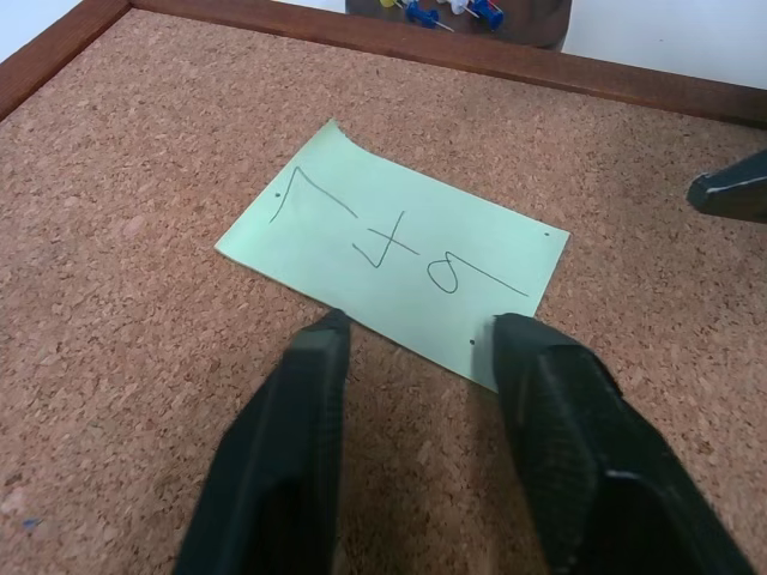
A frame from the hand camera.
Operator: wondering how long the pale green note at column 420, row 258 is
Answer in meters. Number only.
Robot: 0.077
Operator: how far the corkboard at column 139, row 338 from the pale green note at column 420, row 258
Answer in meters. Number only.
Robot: 0.067
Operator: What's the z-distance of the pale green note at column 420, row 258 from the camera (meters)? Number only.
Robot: 0.118
